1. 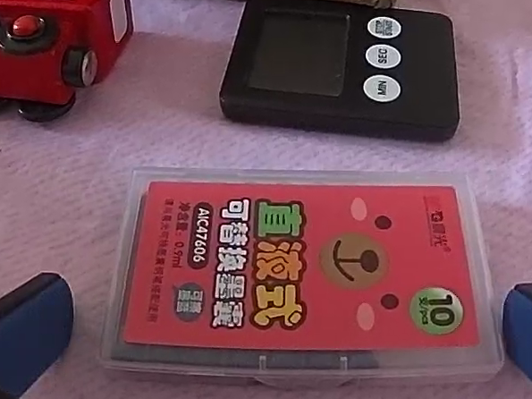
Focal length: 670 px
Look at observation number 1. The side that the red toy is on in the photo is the left.
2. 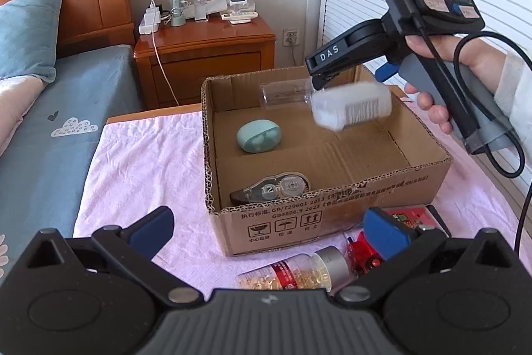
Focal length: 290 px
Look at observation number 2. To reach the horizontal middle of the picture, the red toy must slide left.
